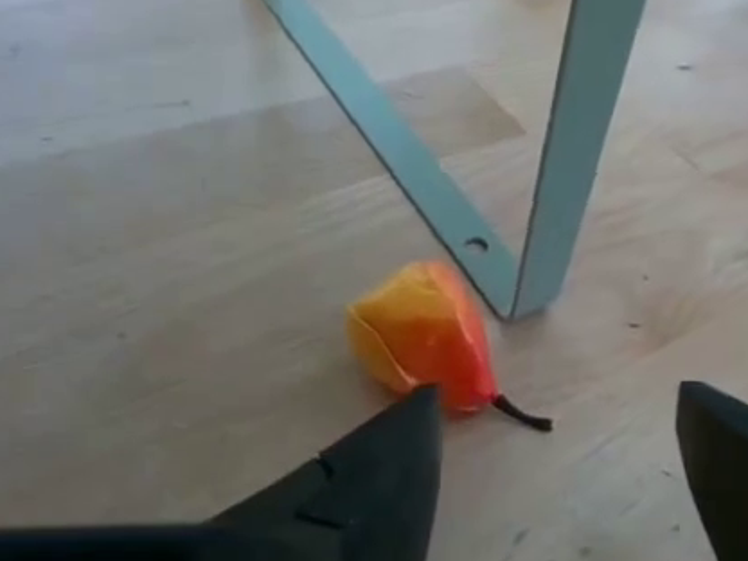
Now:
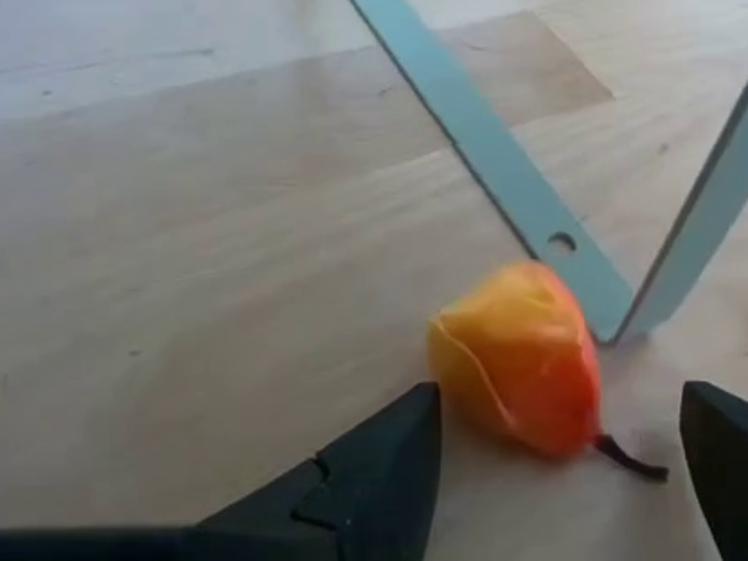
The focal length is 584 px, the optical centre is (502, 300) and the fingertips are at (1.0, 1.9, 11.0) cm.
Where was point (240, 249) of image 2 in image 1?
[207, 256]
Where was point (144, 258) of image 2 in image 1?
[127, 264]
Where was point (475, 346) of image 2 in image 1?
[376, 325]
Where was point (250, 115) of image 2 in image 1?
[220, 153]
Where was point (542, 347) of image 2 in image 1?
[428, 324]
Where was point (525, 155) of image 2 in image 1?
[450, 179]
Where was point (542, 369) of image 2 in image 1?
[429, 340]
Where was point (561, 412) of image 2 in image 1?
[449, 373]
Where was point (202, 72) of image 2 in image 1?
[180, 120]
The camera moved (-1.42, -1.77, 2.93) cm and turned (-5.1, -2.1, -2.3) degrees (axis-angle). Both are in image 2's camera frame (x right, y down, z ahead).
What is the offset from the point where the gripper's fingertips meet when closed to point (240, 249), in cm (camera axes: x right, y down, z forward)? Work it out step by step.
Match in image 1: (207, 256)
Lens distortion: small
With the camera's turn undone = (207, 256) rotated by (5.1, 2.1, 2.3) degrees = (233, 193)
Shift in y = 193 - 249 = -56 px
Pixels from centre = 193 - 300 = -107 px
Depth = (focal length * move down - pixels from centre * move ahead) / shift = (584 * (-1.77) - (-107) * 2.93) / (-56) = (-1033.68 - (-313.51)) / (-56) = -720.17 / (-56) = 12.9 cm
Right of the camera = (x - centre x) * depth / focal length = (240 - 502) * 12.9 / 584 = -5.8 cm
Down from the camera = (y - centre y) * depth / focal length = (249 - 300) * 12.9 / 584 = -1.1 cm
Offset = (right, down, depth) - fingertips = (-5.8, -1.1, 12.9) - (1.0, 1.9, 11.0) = (-6.8, -3.0, 1.9) cm
Between the fingers? no
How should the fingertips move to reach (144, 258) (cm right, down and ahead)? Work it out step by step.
Match in image 1: (127, 264)
Lens distortion: small
With the camera's turn undone = (127, 264) rotated by (5.1, 2.1, 2.3) degrees = (156, 198)
Shift in y = 198 - 258 = -60 px
Pixels from centre = 198 - 300 = -102 px
Depth = (focal length * move down - pixels from centre * move ahead) / shift = (584 * (-1.77) - (-102) * 2.93) / (-60) = (-1033.68 - (-298.86)) / (-60) = -734.82 / (-60) = 12.2 cm
Right of the camera = (x - centre x) * depth / focal length = (144 - 502) * 12.2 / 584 = -7.5 cm
Down from the camera = (y - centre y) * depth / focal length = (258 - 300) * 12.2 / 584 = -0.9 cm
Offset = (right, down, depth) - fingertips = (-7.5, -0.9, 12.2) - (1.0, 1.9, 11.0) = (-8.5, -2.8, 1.2) cm
Between the fingers? no
